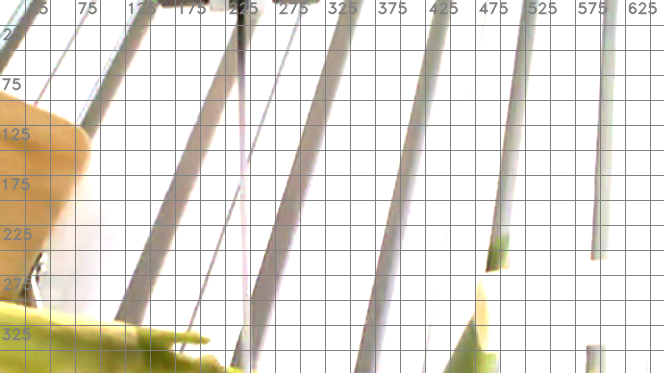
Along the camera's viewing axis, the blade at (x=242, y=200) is 31.9cm out.
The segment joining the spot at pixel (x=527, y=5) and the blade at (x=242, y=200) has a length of 19.3cm.
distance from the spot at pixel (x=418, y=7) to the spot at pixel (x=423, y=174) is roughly 9.3cm
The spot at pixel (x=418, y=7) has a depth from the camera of 42.5cm.
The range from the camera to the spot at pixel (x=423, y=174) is 36.7cm.
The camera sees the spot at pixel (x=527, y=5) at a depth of 44.8cm.
